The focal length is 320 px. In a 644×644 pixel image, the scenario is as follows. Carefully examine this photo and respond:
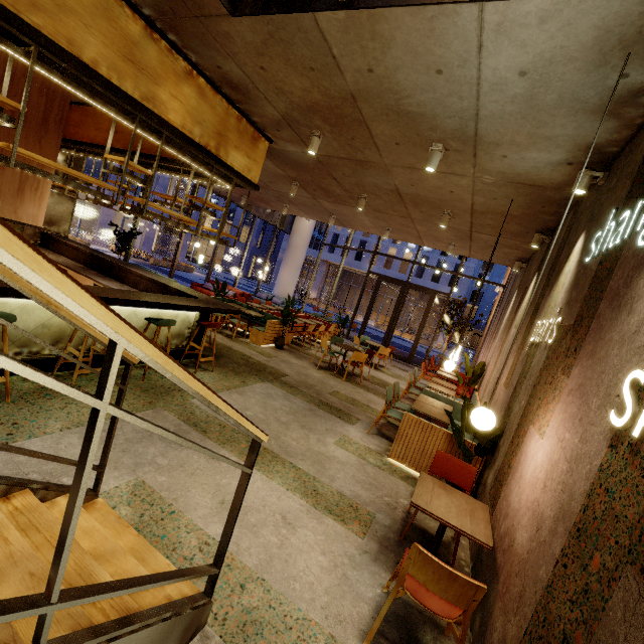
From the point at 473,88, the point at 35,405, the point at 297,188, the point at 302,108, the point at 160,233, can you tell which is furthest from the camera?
the point at 160,233

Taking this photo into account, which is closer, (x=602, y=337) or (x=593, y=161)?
(x=602, y=337)

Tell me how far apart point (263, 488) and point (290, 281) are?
15855mm

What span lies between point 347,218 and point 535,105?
7823mm

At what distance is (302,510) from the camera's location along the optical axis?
328cm

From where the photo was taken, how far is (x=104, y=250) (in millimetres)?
24453

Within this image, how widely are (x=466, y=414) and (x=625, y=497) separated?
285 centimetres

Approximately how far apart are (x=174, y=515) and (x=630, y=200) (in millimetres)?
4622

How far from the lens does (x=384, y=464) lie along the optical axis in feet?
15.7

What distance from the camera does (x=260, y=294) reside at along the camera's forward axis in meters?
18.0

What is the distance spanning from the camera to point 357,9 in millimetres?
2820

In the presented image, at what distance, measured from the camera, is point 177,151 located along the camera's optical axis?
5.05 m

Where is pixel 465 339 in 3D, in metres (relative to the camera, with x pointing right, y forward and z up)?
(29.14, 65.44, -3.58)

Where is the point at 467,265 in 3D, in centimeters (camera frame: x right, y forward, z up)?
(1638, 3628, 641)

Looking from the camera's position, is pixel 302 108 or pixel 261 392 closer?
pixel 302 108

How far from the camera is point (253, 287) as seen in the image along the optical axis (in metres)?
36.1

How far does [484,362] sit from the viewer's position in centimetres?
902

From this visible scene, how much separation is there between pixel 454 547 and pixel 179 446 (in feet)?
10.0

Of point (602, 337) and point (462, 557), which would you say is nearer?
point (602, 337)

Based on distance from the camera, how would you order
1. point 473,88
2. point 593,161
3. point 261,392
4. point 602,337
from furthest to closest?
point 261,392, point 593,161, point 473,88, point 602,337

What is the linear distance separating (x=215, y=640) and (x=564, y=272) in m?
4.95

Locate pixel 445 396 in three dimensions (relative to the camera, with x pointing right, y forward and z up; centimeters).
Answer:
(262, 684, -159)

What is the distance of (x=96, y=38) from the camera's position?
3.54m
